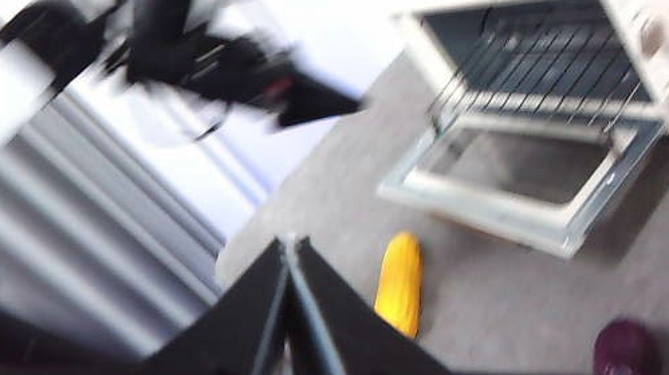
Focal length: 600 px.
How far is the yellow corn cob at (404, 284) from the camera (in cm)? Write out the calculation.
Actual span ≈ 4.2 cm
Edge pixels: (379, 282), (419, 286)
Span in pixels = √((419 − 379)² + (286 − 282)²) = 40 px
Distance from the camera = focal length × actual span ÷ span in pixels = 600 × 4.2 ÷ 40 = 63.0 cm
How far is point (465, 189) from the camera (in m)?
0.66
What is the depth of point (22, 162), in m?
1.43
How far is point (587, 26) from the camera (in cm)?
74.3
